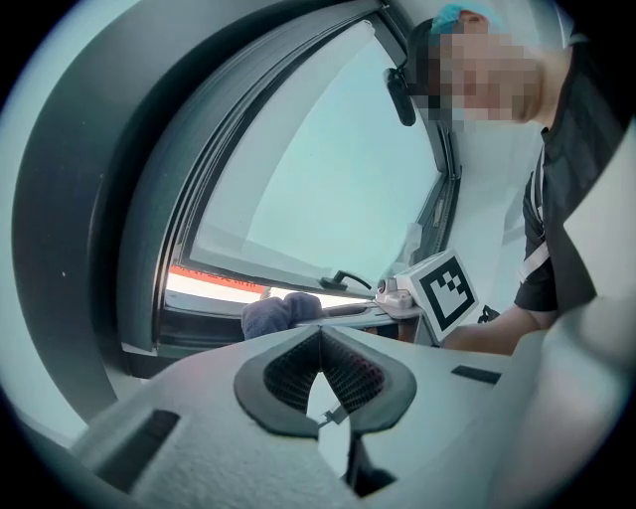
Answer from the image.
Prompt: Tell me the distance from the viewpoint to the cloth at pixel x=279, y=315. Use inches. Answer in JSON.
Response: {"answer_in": 5.3}

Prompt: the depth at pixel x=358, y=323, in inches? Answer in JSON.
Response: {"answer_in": 4.8}

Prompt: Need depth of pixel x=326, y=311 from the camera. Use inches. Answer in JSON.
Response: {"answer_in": 6.5}

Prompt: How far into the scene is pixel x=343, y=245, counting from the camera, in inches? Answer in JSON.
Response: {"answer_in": 18.0}

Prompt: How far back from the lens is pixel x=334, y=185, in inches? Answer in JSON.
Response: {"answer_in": 13.9}

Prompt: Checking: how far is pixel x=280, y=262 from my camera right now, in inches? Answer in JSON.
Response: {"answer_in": 14.0}

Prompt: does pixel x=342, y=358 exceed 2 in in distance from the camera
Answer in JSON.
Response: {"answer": true}

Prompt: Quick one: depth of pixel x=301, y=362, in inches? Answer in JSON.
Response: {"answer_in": 3.2}

